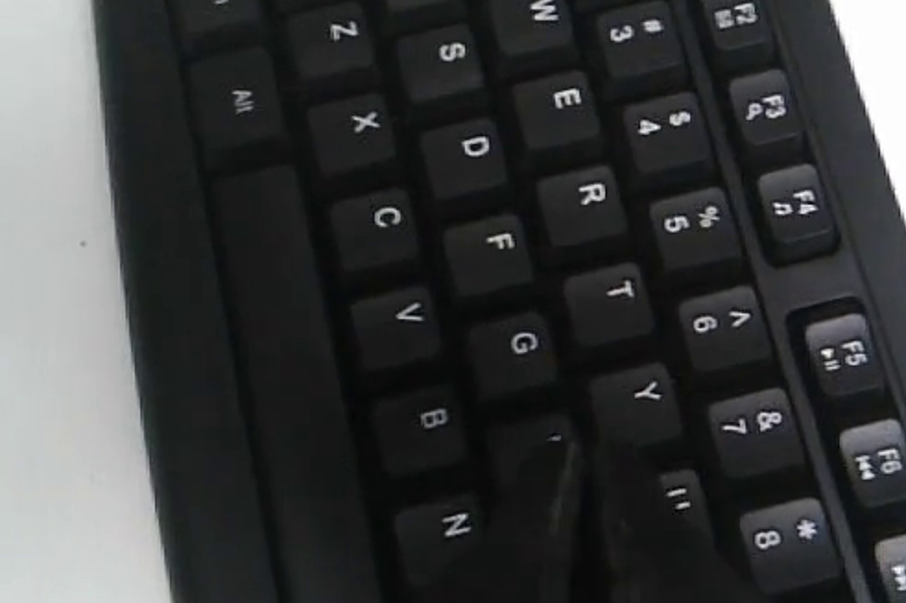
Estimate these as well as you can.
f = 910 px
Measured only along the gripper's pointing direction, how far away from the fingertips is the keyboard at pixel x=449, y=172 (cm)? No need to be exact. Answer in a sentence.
Along the tool axis, the keyboard at pixel x=449, y=172 sits beyond the tool tip by 6 cm.
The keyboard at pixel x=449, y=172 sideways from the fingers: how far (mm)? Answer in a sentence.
The lateral move that lines the hand up with the keyboard at pixel x=449, y=172 is 24 mm left.
